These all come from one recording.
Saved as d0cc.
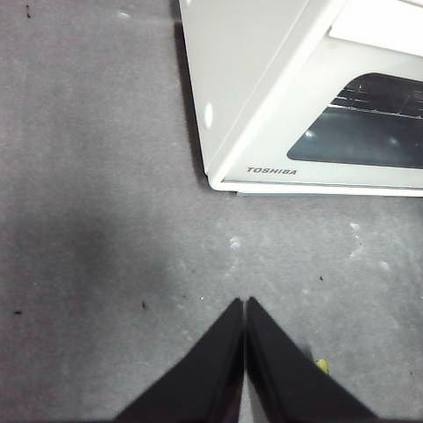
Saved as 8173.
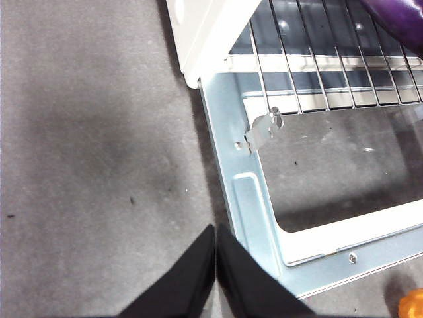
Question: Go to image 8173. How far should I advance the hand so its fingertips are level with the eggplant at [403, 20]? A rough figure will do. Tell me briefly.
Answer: 7 inches or so.

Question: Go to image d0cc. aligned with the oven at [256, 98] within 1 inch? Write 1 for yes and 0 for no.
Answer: 0

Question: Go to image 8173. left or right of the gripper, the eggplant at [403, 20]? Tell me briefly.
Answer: Right, I think.

